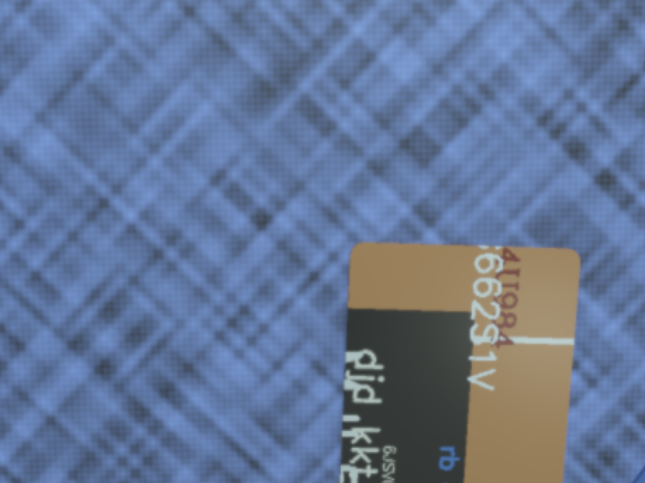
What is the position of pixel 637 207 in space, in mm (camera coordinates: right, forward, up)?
(73, 137, 8)

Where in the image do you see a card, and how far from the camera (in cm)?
(455, 417), 13.4 cm

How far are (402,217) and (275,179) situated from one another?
31mm

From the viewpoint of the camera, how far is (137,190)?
0.125m

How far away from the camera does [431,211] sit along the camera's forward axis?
0.433 ft

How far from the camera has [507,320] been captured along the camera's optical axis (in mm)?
134

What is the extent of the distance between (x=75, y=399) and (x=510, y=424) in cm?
10.4

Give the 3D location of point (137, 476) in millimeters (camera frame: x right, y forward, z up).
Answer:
(-45, 128, -57)

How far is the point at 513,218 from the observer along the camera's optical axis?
0.439 ft

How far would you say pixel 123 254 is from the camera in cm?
12.5

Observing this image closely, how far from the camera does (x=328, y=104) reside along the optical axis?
12.8cm

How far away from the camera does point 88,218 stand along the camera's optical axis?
0.407ft

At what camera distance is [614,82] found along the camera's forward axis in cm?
13.5

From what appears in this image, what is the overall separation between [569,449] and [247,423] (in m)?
0.079
